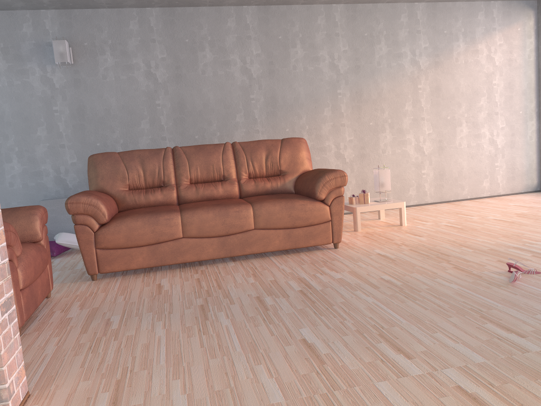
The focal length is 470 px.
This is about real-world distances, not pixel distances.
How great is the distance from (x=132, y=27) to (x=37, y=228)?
2.88 m

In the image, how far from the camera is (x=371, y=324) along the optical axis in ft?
7.30

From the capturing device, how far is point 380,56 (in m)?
5.63

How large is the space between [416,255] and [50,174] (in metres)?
3.78

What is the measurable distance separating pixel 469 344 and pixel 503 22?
17.6 ft

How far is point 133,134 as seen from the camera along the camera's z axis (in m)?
5.10

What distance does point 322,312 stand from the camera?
2.44 m

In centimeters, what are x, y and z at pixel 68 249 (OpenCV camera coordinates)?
(-204, 47, 474)

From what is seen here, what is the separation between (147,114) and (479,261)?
3.65 m

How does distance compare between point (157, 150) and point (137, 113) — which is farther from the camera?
point (137, 113)

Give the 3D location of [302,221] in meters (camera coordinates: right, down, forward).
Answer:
(0.26, 0.15, 3.76)

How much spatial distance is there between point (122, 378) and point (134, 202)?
2.35 metres

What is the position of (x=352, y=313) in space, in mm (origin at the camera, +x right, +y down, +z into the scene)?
(419, 564, 2389)

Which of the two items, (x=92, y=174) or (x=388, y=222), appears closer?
(x=92, y=174)

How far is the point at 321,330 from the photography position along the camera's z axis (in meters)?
2.21

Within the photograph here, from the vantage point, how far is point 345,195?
5697 mm

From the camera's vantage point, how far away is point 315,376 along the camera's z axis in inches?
69.8

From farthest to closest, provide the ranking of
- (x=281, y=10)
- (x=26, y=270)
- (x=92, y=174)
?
(x=281, y=10) > (x=92, y=174) > (x=26, y=270)

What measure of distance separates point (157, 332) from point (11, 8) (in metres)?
4.03

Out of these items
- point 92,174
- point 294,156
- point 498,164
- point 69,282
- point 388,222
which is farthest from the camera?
point 498,164

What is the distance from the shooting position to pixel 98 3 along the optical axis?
4.76m

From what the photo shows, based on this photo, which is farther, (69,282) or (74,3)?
(74,3)

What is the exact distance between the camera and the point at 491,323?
2.12 metres
